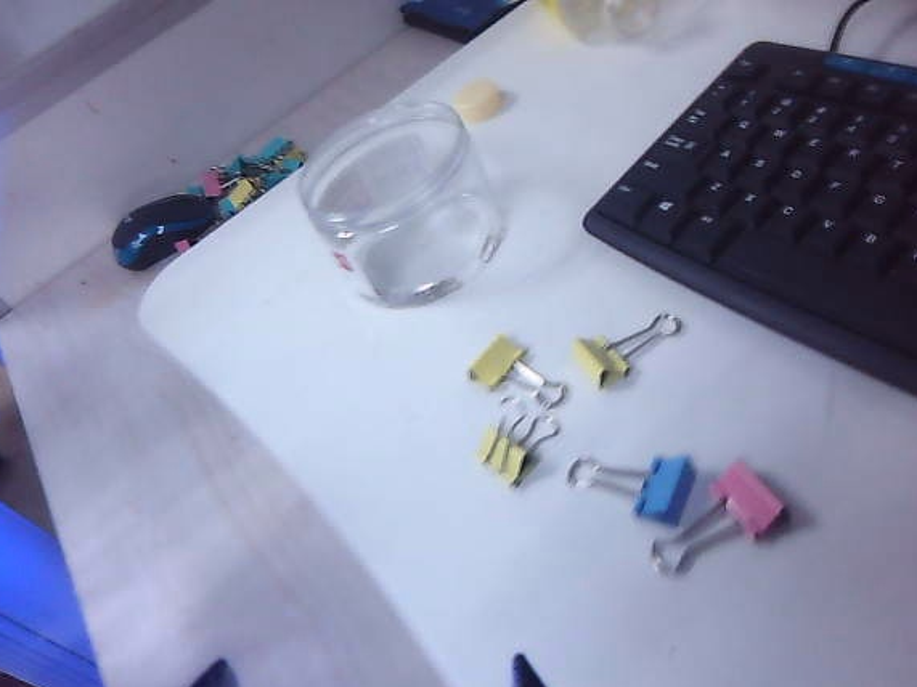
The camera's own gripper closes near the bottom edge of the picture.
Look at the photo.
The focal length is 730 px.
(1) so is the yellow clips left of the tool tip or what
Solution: no
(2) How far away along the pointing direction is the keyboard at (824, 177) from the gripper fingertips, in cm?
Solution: 26.4cm
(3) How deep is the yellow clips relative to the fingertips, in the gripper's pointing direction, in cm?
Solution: 19.6cm
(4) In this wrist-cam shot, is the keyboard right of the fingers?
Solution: yes
